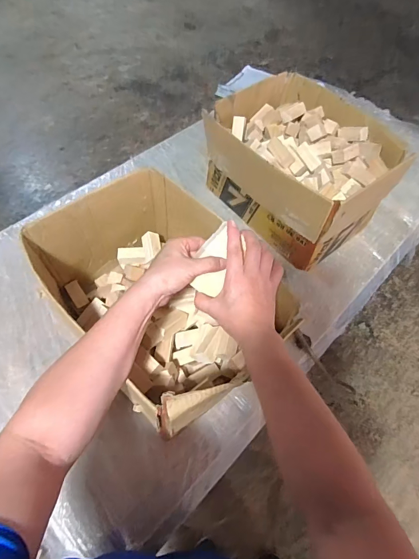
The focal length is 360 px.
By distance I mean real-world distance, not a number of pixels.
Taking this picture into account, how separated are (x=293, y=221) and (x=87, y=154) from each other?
1.880 meters

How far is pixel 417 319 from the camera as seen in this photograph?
1.685 meters

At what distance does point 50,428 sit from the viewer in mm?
335

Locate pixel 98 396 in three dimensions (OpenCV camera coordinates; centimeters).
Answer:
(-11.5, 12.2, 37.6)

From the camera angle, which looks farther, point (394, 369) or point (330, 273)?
point (394, 369)

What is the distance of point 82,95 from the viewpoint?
8.107 feet

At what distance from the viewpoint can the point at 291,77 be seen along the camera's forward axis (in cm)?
85.8

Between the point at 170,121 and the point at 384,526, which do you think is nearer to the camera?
the point at 384,526

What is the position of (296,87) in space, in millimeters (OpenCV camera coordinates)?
(208, -459, 865)

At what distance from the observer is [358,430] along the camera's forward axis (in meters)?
1.376

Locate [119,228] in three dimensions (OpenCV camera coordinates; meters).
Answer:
(-0.177, -0.101, 0.707)

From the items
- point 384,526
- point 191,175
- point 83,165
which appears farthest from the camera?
point 83,165

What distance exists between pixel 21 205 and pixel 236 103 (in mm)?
1601

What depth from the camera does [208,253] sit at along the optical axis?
19.37 inches

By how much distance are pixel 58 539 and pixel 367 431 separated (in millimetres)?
1196

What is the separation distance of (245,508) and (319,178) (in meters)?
1.036

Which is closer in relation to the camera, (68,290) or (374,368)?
(68,290)

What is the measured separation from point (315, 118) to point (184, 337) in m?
0.536

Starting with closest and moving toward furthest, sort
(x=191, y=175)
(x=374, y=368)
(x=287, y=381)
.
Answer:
1. (x=287, y=381)
2. (x=191, y=175)
3. (x=374, y=368)

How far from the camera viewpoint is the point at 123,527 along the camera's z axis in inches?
21.10

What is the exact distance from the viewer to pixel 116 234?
28.24 inches

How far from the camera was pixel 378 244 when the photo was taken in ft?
2.876

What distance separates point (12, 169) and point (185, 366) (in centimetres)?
198.9
